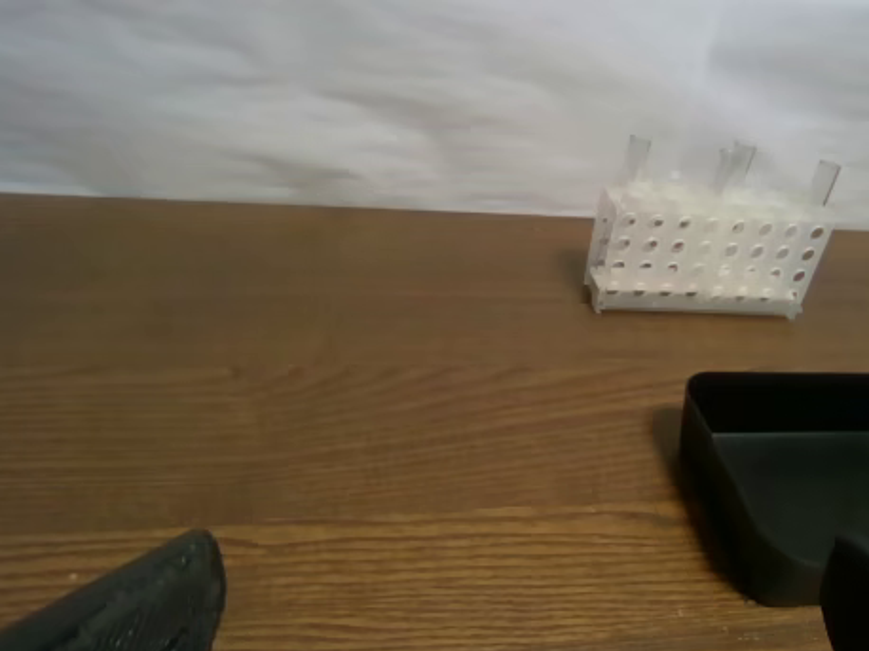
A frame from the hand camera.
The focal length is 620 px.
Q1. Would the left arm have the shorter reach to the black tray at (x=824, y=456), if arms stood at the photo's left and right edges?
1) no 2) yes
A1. 1)

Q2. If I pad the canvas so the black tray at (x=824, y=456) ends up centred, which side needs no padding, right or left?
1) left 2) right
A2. 1)

